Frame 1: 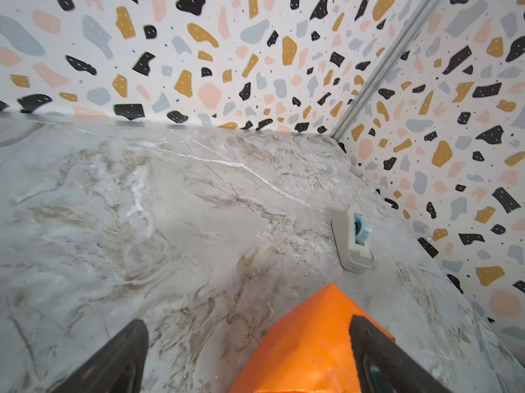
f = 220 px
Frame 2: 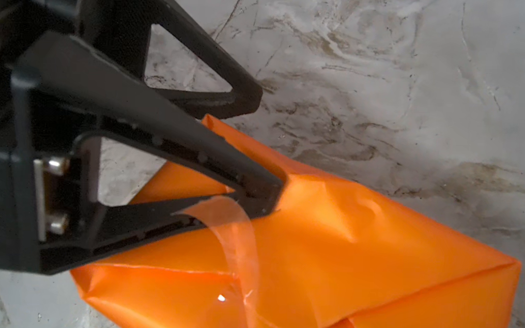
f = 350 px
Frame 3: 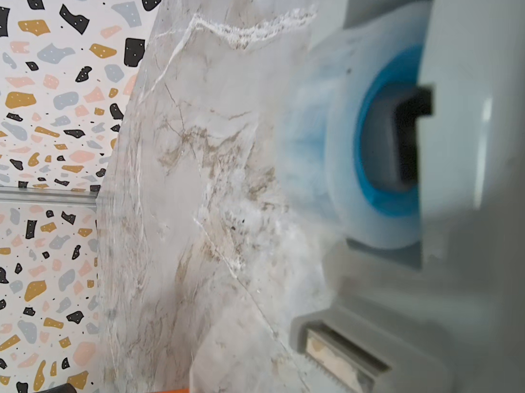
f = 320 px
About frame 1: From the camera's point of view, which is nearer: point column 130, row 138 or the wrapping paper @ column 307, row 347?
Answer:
wrapping paper @ column 307, row 347
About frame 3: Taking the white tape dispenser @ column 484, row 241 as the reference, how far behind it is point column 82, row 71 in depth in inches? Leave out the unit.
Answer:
17.3
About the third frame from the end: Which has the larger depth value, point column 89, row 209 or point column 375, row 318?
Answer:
point column 375, row 318
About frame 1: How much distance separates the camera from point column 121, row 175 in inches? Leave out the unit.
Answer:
14.0
